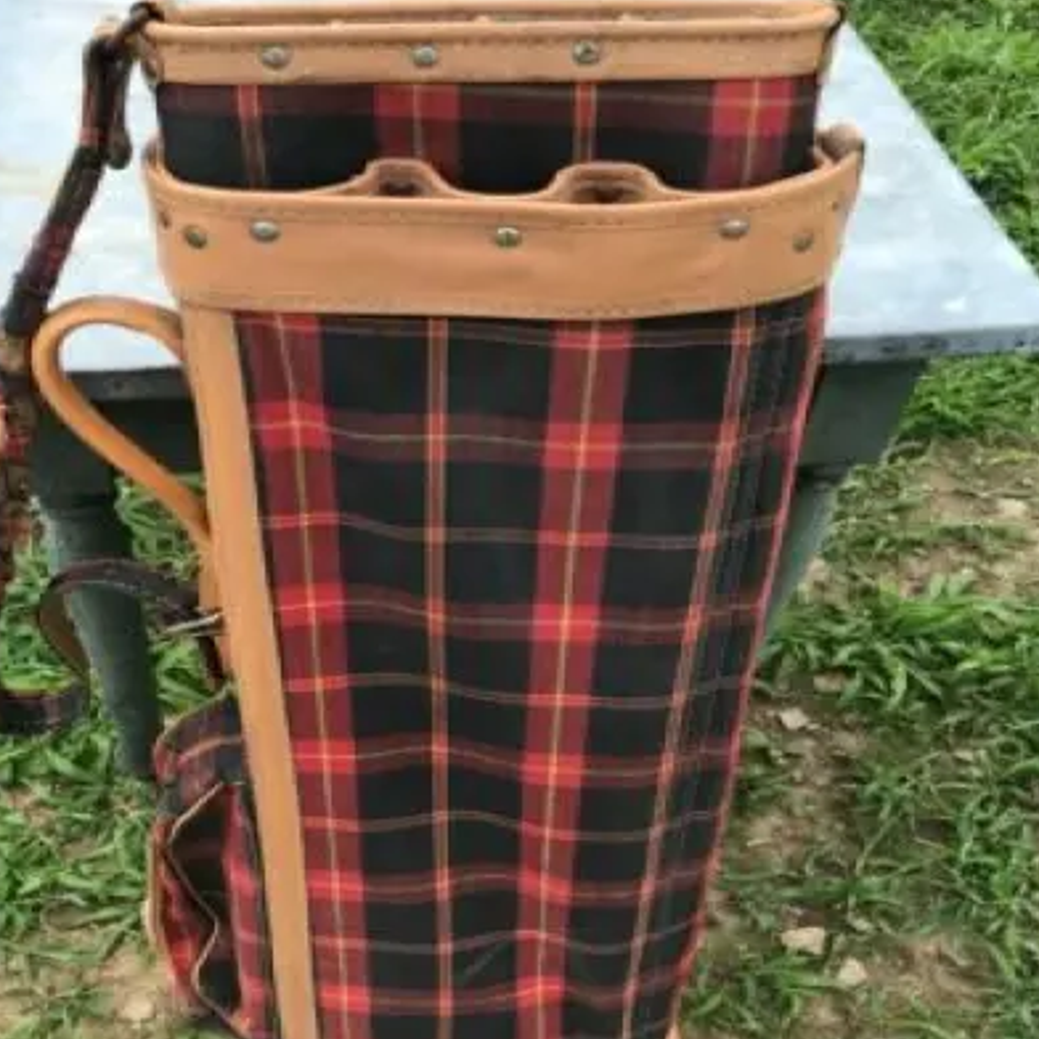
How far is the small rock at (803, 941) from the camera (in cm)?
177.3
